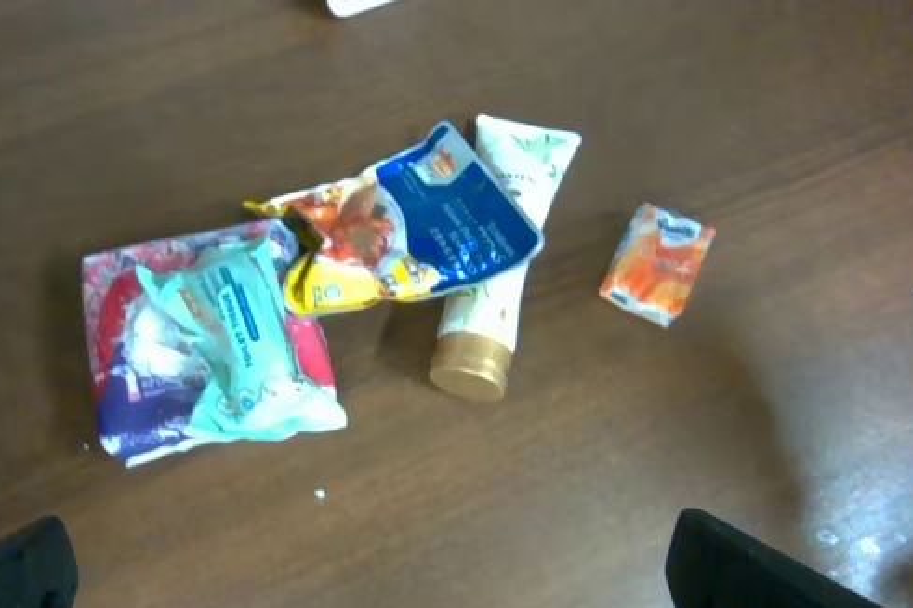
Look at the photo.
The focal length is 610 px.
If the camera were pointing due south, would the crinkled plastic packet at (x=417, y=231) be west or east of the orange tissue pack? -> east
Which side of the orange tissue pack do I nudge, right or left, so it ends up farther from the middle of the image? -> left
